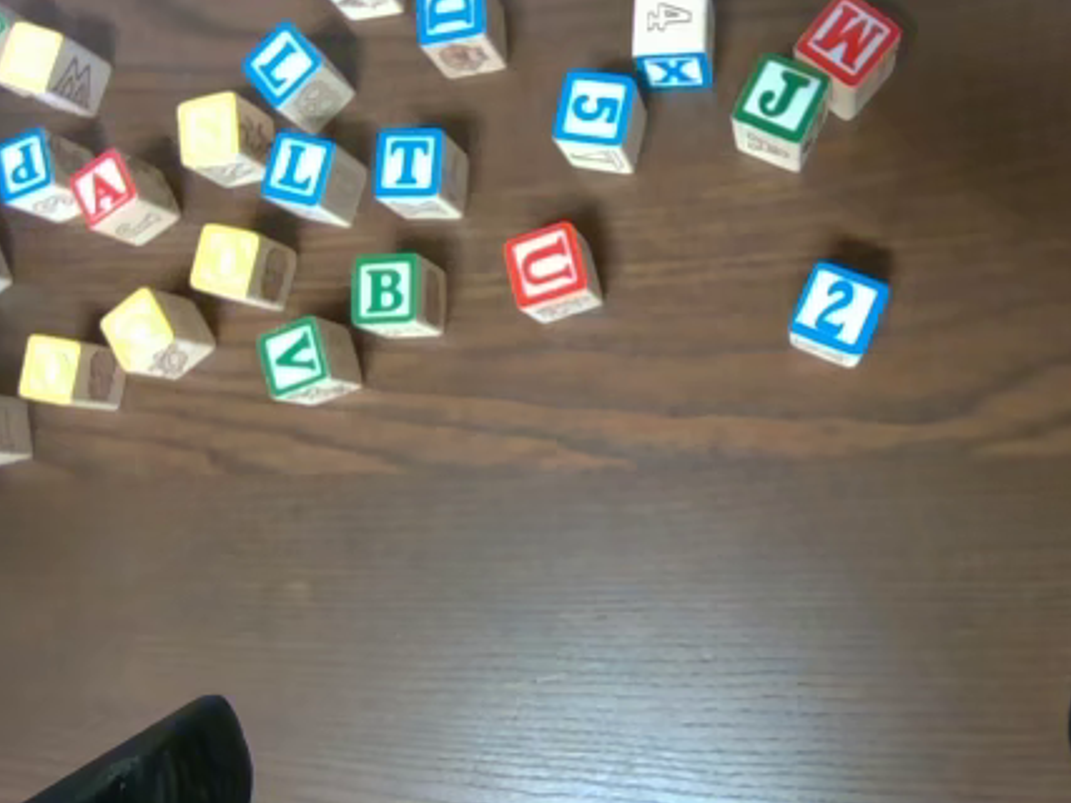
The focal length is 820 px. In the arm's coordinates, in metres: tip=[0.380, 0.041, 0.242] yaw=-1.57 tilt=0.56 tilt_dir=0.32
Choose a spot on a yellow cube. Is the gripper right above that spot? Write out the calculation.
Yellow cube: pixel (154, 329)
Spot straight below the gripper: (744, 586)
Offset right in the picture ≈ -0.263 m
Offset up in the picture ≈ 0.110 m
Picture right, in the arm's axes = (cos(yaw), sin(yaw)) = (cos(-1.57), sin(-1.57)) = (0.001, -1.000)
Picture up, in the arm's axes = (-sin(yaw), cos(yaw)) = (1.000, 0.001)
Move = offset right · picture right + offset up · picture up = -0.263 · (0.001, -1.000) + 0.110 · (1.000, 0.001) = (0.110, 0.263) m
Target = tip + move = (0.380, 0.041) + (0.110, 0.263) = (0.490, 0.304) m
Length of the move = √(0.110² + 0.263²) = 0.285 m
Lined up (within 0.02 m)? 0.285 ≥ 0.02, so no
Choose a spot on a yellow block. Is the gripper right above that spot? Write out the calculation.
Yellow block: pixel (48, 377)
Spot straight below the gripper: (744, 586)
Offset right in the picture ≈ -0.321 m
Offset up in the picture ≈ 0.090 m
Picture right, in the arm's axes = (cos(yaw), sin(yaw)) = (cos(-1.57), sin(-1.57)) = (0.001, -1.000)
Picture up, in the arm's axes = (-sin(yaw), cos(yaw)) = (1.000, 0.001)
Move = offset right · picture right + offset up · picture up = -0.321 · (0.001, -1.000) + 0.090 · (1.000, 0.001) = (0.090, 0.321) m
Target = tip + move = (0.380, 0.041) + (0.090, 0.321) = (0.470, 0.362) m
Length of the move = √(0.090² + 0.321²) = 0.333 m
Lined up (within 0.02 m)? 0.333 ≥ 0.02, so no
